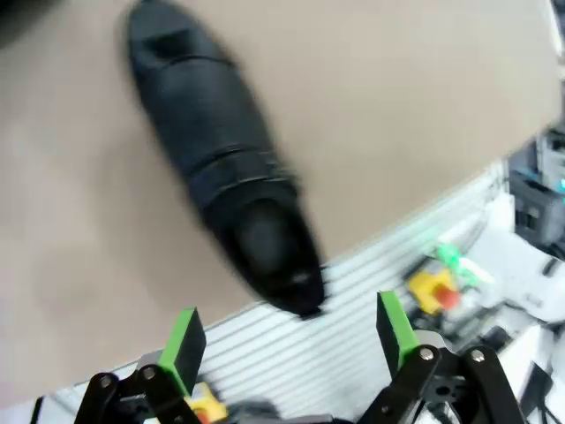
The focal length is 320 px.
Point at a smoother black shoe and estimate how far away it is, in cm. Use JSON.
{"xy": [203, 112], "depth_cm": 19.6}
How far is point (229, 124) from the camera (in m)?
0.20
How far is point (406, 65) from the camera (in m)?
0.29
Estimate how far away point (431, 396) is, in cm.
8.6
